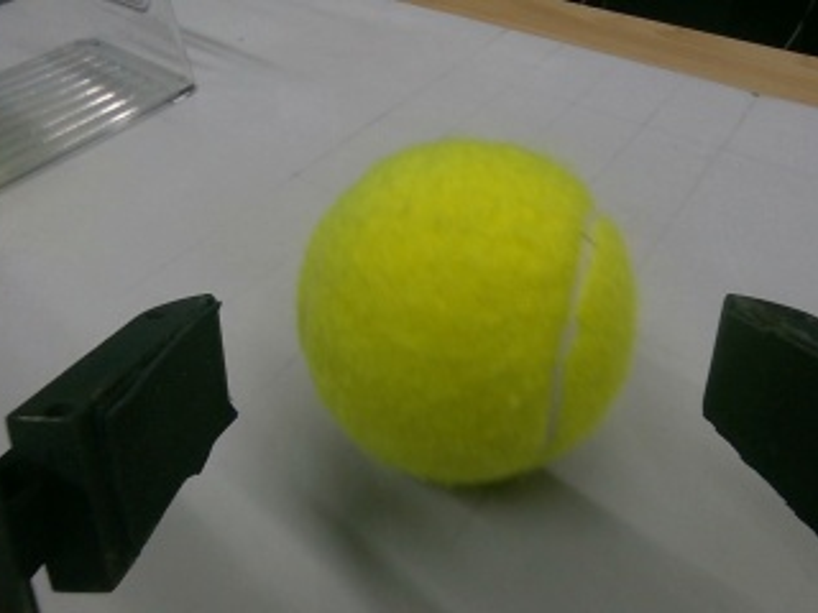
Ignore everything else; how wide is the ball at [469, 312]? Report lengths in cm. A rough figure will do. ~6 cm
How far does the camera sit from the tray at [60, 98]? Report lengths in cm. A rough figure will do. ~24 cm
